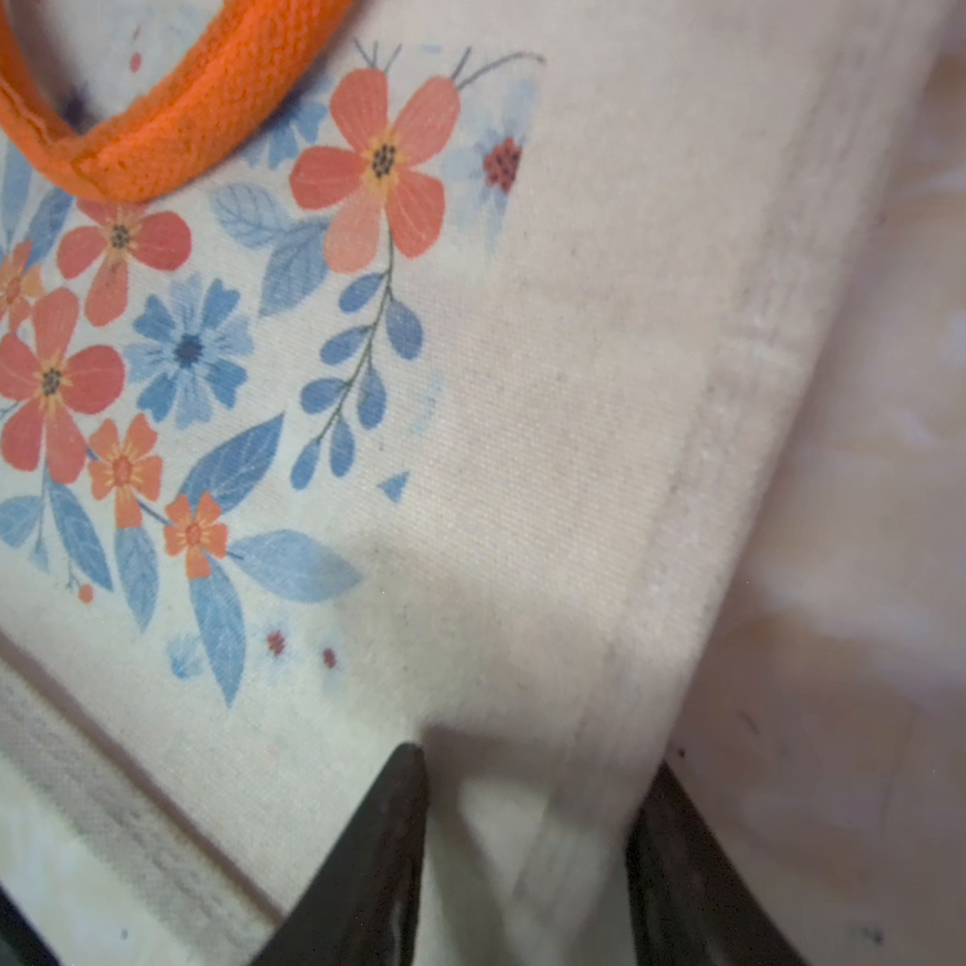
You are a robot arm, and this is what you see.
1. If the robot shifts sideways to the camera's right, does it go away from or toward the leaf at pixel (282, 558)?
away from
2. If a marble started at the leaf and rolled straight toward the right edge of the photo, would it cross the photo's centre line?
yes
